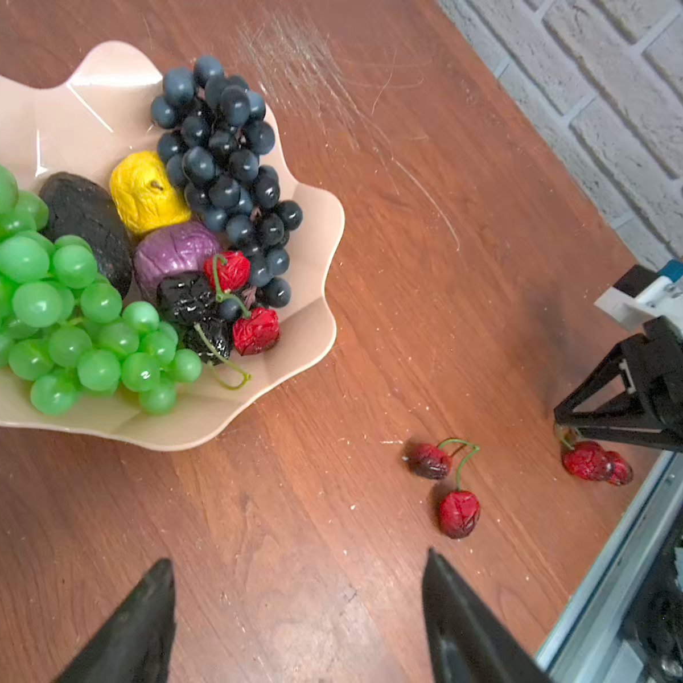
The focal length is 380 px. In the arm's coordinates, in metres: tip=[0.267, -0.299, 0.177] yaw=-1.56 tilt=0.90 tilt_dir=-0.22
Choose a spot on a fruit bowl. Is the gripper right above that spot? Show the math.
Fruit bowl: pixel (73, 126)
Spot straight below the gripper: (223, 548)
Gap right in the picture ≈ -0.123 m
Gap up in the picture ≈ 0.245 m
Picture right, in the arm's axes = (cos(yaw), sin(yaw)) = (cos(-1.56), sin(-1.56)) = (0.011, -1.000)
Picture up, in the arm's axes = (-sin(yaw), cos(yaw)) = (1.000, 0.011)
Move = gap right · picture right + gap up · picture up = -0.123 · (0.011, -1.000) + 0.245 · (1.000, 0.011) = (0.244, 0.126) m
New position = tip + move = (0.267, -0.299) + (0.244, 0.126) = (0.511, -0.173) m
Distance to move = √(0.244² + 0.126²) = 0.275 m
Lined up (within 0.02 m)? 0.275 ≥ 0.02, so no
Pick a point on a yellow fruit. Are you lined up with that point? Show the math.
Yellow fruit: pixel (149, 200)
Spot straight below the gripper: (223, 548)
Gap right in the picture ≈ -0.067 m
Gap up in the picture ≈ 0.189 m
Picture right, in the arm's axes = (cos(yaw), sin(yaw)) = (cos(-1.56), sin(-1.56)) = (0.011, -1.000)
Picture up, in the arm's axes = (-sin(yaw), cos(yaw)) = (1.000, 0.011)
Move = gap right · picture right + gap up · picture up = -0.067 · (0.011, -1.000) + 0.189 · (1.000, 0.011) = (0.188, 0.069) m
New position = tip + move = (0.267, -0.299) + (0.188, 0.069) = (0.455, -0.230) m
Distance to move = √(0.188² + 0.069²) = 0.200 m
Lined up (within 0.02 m)? 0.200 ≥ 0.02, so no
